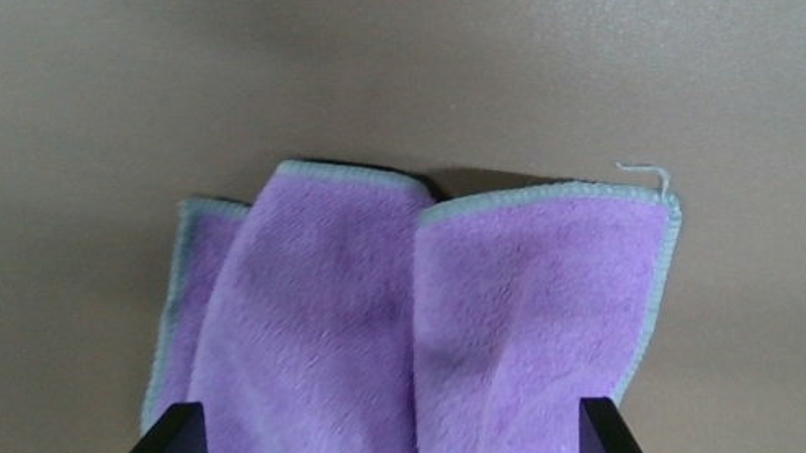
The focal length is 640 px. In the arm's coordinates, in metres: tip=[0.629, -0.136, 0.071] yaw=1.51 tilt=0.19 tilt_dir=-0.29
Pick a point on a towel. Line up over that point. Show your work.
Towel: pixel (419, 340)
Going straight down, the gripper lands at: (408, 322)
Error right in the picture ≈ 0.003 m
Error up in the picture ≈ -0.004 m
Picture right, in the arm's axes = (cos(yaw), sin(yaw)) = (cos(1.51), sin(1.51)) = (0.061, 0.998)
Picture up, in the arm's axes = (-sin(yaw), cos(yaw)) = (-0.998, 0.061)
Move = error right × picture right + error up × picture up = 0.003 × (0.061, 0.998) + (-0.004) × (-0.998, 0.061) = (0.004, 0.003) m
Goal = tip + move = (0.629, -0.136) + (0.004, 0.003) = (0.633, -0.133) m
Length of the move = √(0.004² + 0.003²) = 0.005 m
Lined up before moving (within 0.02 m)? 0.005 < 0.02, so yes
